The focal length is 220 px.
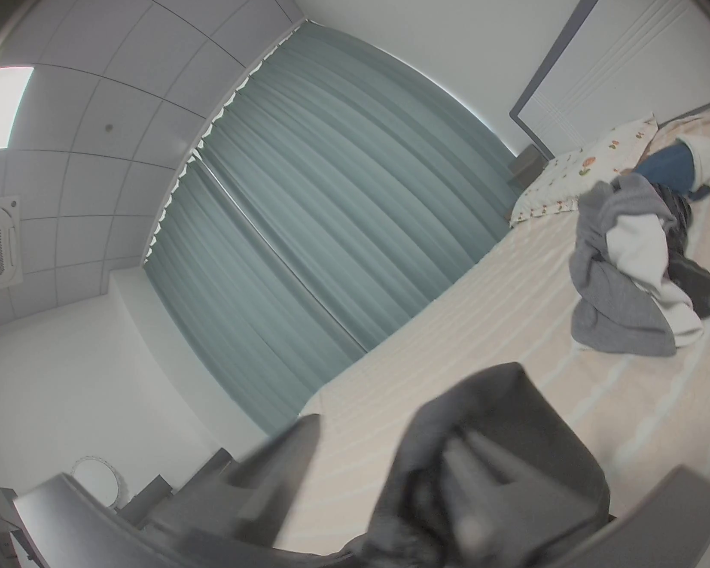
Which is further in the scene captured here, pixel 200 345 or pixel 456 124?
pixel 200 345

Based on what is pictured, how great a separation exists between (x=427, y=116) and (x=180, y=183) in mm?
2407

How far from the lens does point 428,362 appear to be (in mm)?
571

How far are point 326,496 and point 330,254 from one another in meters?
1.400

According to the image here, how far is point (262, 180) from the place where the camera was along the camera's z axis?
5.386 feet

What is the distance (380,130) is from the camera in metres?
1.366

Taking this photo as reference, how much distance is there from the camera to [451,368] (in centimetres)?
45.8

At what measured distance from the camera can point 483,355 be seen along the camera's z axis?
0.397m

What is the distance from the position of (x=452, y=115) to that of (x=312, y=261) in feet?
4.701

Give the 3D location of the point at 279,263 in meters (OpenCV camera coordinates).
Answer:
(-0.589, -0.163, 1.699)

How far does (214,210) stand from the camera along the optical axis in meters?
1.810

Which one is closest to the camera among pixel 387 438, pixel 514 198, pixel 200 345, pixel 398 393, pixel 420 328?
pixel 387 438

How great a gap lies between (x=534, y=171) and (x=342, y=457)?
5.239 ft

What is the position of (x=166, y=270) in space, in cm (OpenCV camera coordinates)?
(-216.8, -18.5, 212.3)

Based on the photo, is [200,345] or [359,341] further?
[200,345]

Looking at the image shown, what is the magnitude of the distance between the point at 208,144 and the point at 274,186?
1.018 metres

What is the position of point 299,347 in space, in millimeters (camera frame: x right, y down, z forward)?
(-459, 514, 1765)

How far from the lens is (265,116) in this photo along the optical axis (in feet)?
5.120

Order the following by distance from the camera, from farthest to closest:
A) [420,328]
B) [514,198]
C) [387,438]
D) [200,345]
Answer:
[200,345] → [514,198] → [420,328] → [387,438]

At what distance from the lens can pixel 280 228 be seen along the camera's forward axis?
65.06 inches

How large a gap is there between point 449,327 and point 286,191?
150.1 centimetres

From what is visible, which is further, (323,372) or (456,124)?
(323,372)

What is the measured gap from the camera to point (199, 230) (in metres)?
1.893
